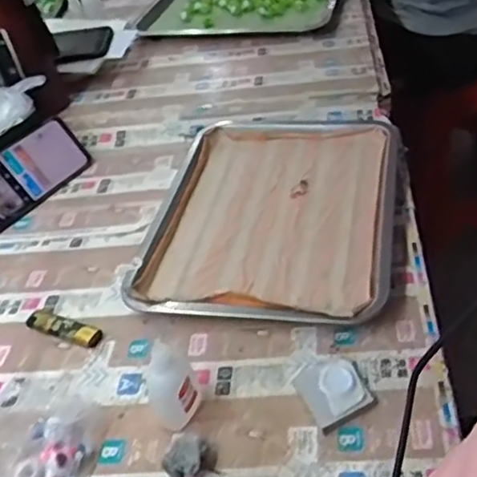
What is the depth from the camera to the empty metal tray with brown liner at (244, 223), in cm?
68.7
